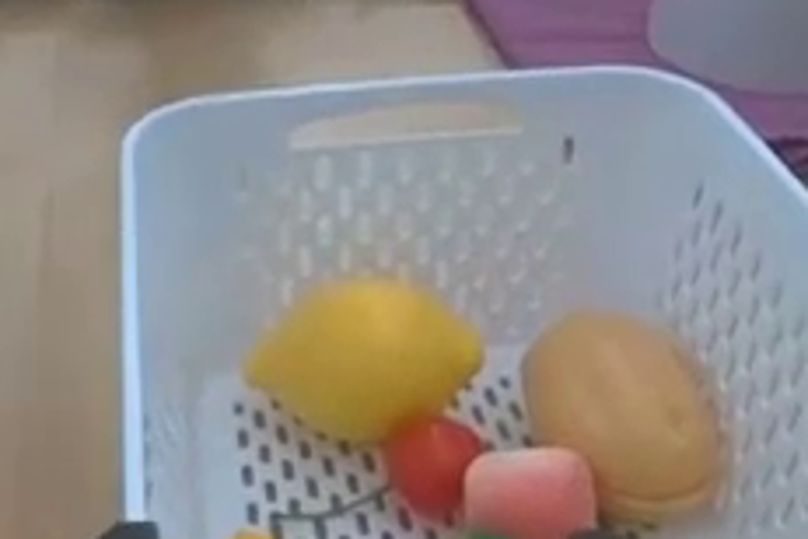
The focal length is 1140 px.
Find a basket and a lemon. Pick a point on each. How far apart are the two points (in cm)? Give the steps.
Basket: at (592, 194), depth ≈ 31.1 cm
Lemon: at (369, 358), depth ≈ 29.5 cm
Difference in the image plane ≈ 7.8 cm
Depth difference = 31.1 − 29.5 = 1.6 cm
Distance = √(difference in the image plane² + depth difference²) = √(7.8² + 1.6²) = 8.0 cm
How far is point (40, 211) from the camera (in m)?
0.419
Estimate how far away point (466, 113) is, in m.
0.299
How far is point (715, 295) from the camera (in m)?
0.285
